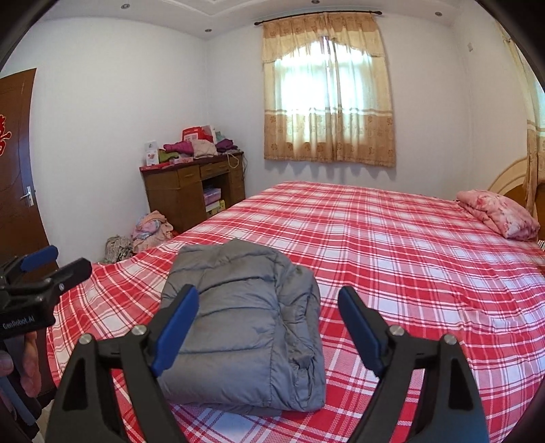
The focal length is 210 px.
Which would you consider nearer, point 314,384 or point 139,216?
point 314,384

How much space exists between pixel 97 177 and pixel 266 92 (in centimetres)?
206.3

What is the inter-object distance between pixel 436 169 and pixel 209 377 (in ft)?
8.214

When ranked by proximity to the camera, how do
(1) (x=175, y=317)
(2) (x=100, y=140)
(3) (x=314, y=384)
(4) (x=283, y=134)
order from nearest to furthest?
(1) (x=175, y=317), (3) (x=314, y=384), (2) (x=100, y=140), (4) (x=283, y=134)

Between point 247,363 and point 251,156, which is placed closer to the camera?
point 247,363

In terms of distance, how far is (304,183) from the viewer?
4.808 ft

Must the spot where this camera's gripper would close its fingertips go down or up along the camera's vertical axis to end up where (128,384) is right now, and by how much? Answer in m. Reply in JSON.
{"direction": "down", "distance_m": 0.018}

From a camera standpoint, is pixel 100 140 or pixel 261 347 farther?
pixel 100 140

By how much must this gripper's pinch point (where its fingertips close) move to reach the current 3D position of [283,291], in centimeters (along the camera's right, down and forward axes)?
(3.3, 7.5, 25.8)

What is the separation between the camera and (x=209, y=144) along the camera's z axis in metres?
2.160

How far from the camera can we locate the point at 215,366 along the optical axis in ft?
0.795

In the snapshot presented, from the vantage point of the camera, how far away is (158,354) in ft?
0.230

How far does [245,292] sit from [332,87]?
231.6cm

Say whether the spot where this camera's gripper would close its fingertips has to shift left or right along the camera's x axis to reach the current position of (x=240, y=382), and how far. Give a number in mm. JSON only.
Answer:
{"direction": "left", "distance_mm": 33}

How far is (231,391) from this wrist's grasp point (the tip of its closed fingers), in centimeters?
19.0

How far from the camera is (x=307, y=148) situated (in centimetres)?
217.1

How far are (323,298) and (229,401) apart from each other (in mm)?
287

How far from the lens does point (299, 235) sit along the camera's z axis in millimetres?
695

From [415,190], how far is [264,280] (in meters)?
2.231

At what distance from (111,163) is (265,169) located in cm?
179.9

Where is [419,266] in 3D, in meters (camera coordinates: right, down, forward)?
(0.430, 0.095, 0.461)

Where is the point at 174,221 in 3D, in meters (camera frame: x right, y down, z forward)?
(-0.878, -0.106, 1.895)

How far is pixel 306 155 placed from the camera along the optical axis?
2.216 m

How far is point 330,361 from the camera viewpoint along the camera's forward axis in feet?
0.906

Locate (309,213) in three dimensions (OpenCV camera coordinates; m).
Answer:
(0.192, -0.085, 0.899)

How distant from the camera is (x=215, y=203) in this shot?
2.325 meters

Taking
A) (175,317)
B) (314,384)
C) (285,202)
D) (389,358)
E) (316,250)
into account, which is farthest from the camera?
(285,202)
